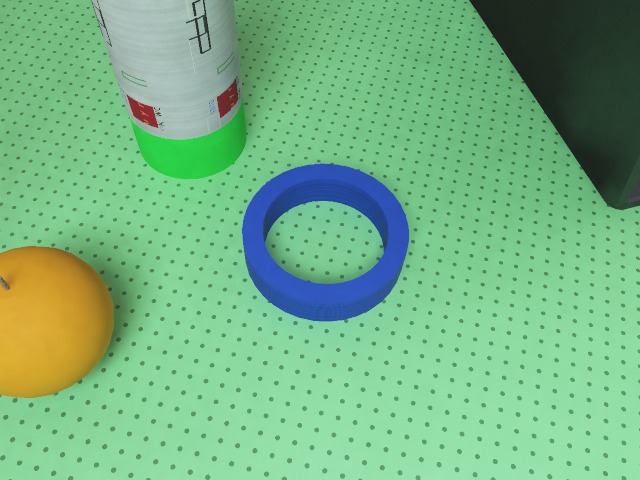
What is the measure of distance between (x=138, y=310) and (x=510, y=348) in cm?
21.9

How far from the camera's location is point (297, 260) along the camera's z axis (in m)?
0.379

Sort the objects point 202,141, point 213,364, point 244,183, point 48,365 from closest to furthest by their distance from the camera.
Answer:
point 48,365 < point 213,364 < point 202,141 < point 244,183

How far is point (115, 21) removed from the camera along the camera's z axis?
1.013 ft

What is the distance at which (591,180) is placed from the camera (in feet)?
1.373

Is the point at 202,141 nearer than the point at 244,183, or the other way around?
the point at 202,141

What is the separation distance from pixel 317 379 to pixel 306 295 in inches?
1.86

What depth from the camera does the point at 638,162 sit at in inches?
14.05

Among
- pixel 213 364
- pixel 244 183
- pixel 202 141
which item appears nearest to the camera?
pixel 213 364

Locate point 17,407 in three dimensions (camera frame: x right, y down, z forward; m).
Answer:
(-0.162, 0.090, 0.324)

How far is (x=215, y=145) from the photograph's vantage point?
1.285ft

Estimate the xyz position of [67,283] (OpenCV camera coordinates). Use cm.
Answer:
(-12.2, 2.1, 29.3)

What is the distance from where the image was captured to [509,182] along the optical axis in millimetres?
419

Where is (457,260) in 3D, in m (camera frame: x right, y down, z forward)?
(0.087, 0.013, 0.383)

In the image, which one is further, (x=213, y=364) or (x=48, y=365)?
(x=213, y=364)

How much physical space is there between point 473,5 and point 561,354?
315 mm

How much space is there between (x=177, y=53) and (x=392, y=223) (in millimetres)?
156

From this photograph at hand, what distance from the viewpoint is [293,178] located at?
1.258 feet

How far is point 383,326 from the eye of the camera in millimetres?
357

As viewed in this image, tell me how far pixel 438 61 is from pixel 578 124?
0.414 feet

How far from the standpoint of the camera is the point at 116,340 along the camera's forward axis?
346mm

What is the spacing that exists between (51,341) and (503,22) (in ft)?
1.290
